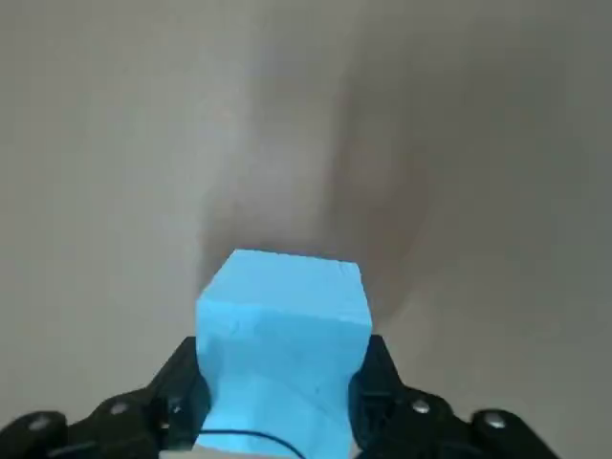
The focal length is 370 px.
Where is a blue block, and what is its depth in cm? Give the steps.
Position in the image: (283, 332)
Edge pixels: (197, 342), (359, 364)
Span in the image = sqrt((359 - 197)**2 + (364 - 342)**2) = 163 px
Real span ~ 5.3 cm
Distance = focal length * real span / span in the image = 370 * 5.3 / 163 = 12.0 cm
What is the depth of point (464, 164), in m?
0.166
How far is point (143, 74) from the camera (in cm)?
15.9
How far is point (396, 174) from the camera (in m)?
0.167
